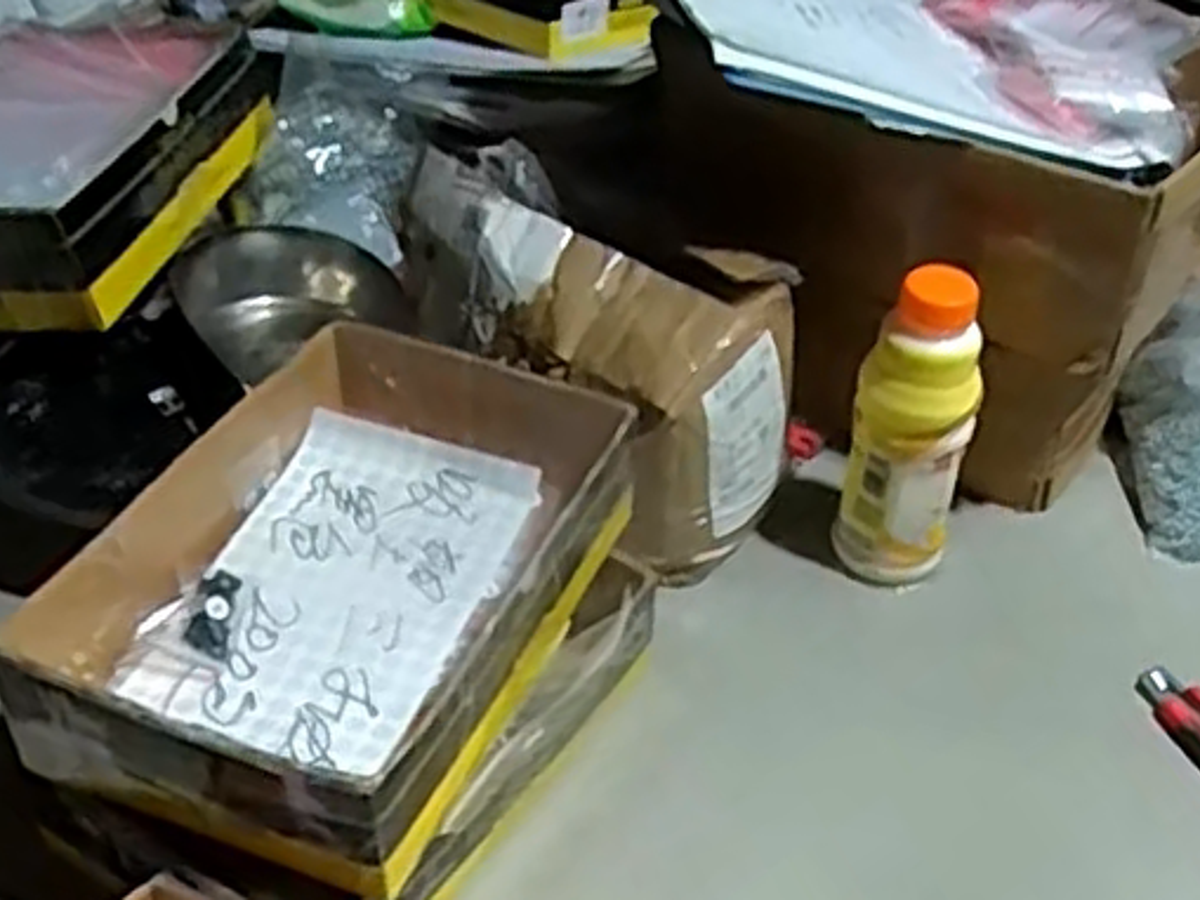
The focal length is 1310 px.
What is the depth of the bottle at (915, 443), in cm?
73.0
